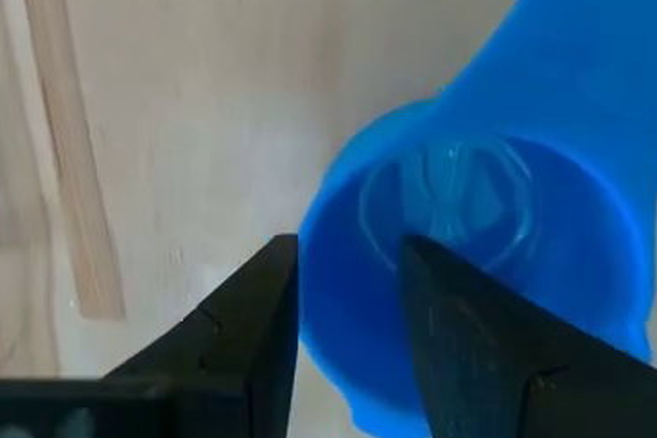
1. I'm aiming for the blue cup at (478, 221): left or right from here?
Right.
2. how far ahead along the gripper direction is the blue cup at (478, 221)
2.7 cm.
